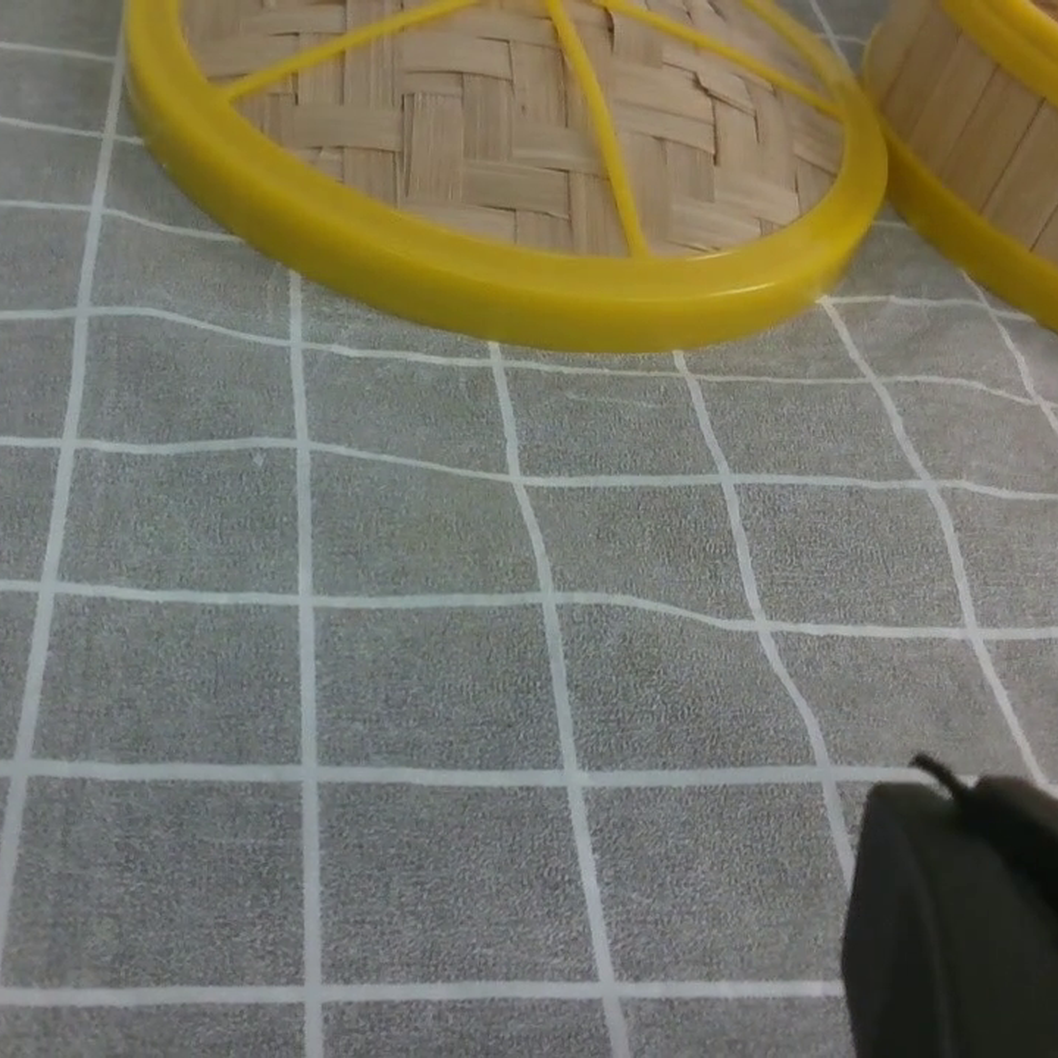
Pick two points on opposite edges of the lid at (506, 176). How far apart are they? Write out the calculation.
Physical size ≈ 20.7 cm
Edges: (171, 176), (885, 176)
Apparent size = 885 − 171 = 714 px
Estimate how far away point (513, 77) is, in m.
0.354
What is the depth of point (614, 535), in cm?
29.0
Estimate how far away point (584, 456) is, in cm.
30.6
